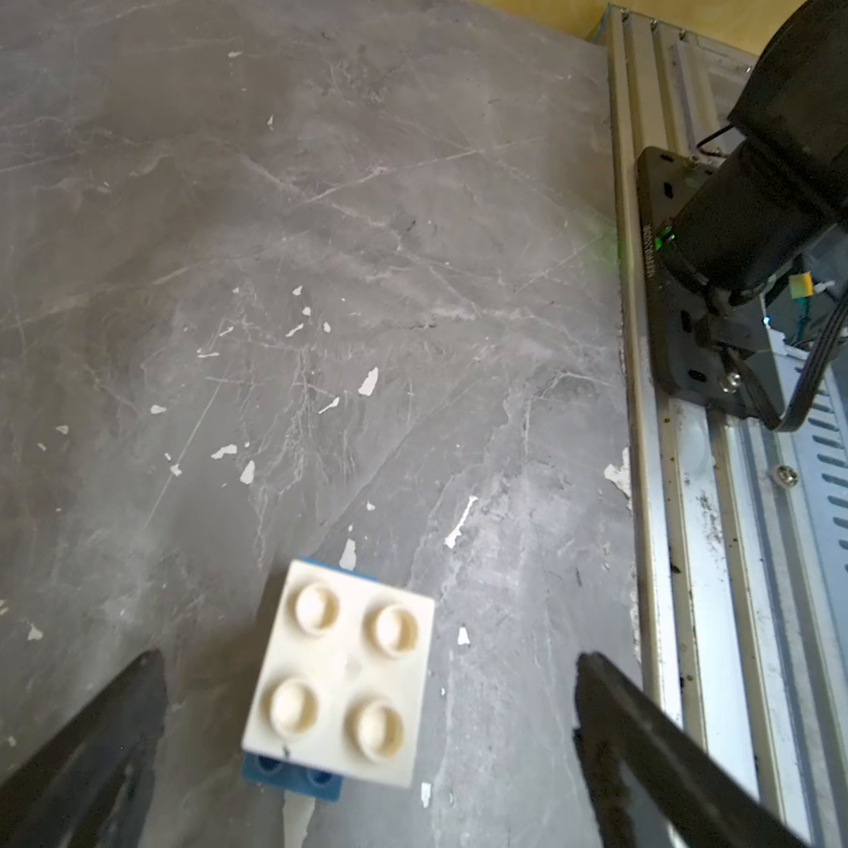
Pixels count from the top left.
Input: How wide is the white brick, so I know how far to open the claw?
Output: 3.1 cm
